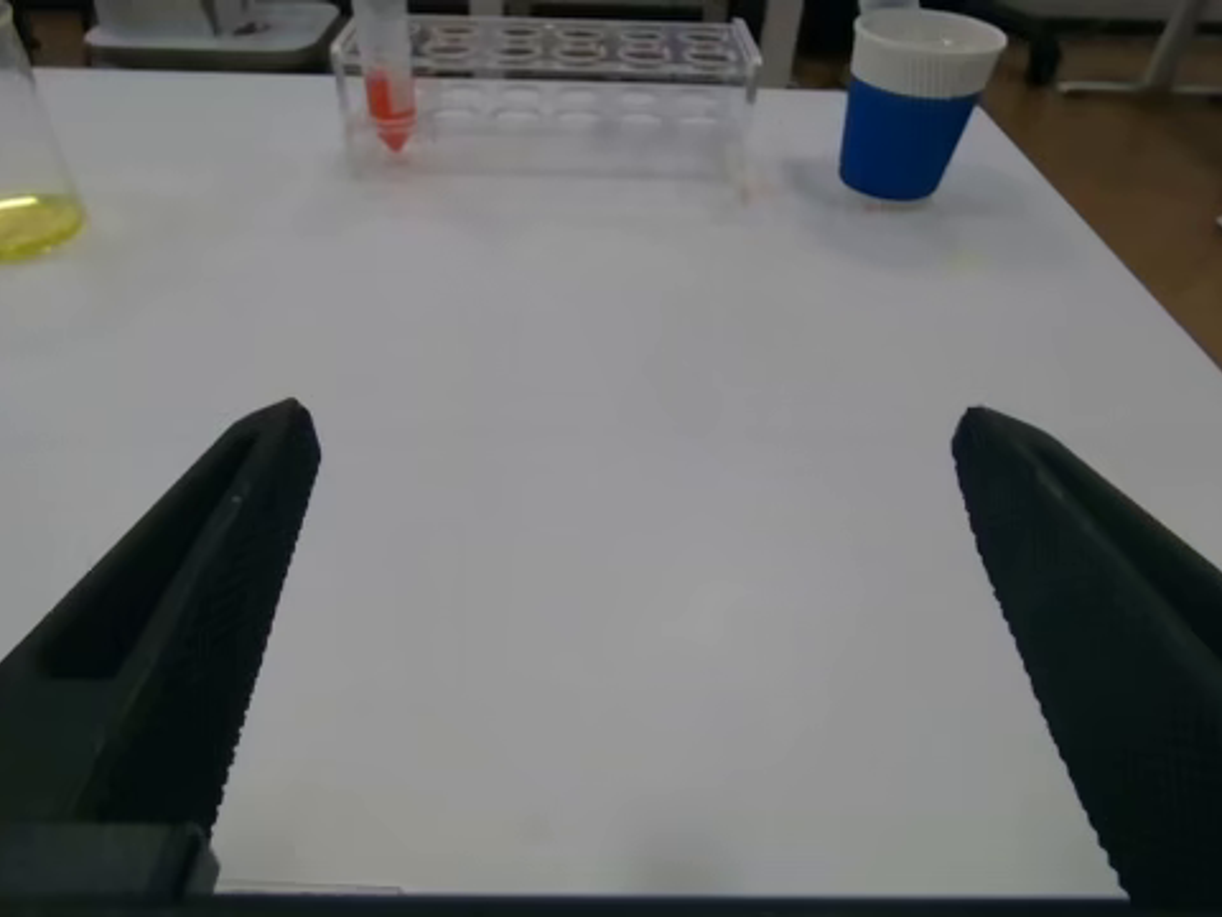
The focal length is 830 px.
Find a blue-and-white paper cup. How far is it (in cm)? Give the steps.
Position in the image: (922, 52)
Edge pixels: (850, 98), (971, 112)
Span in pixels = √((971 − 850)² + (112 − 98)²) = 122 px
True span ≈ 6.4 cm
Depth = focal length × true span ÷ span in pixels = 830 × 6.4 ÷ 122 = 43.5 cm
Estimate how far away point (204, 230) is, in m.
0.455
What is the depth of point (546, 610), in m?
0.277
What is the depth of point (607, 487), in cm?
31.9
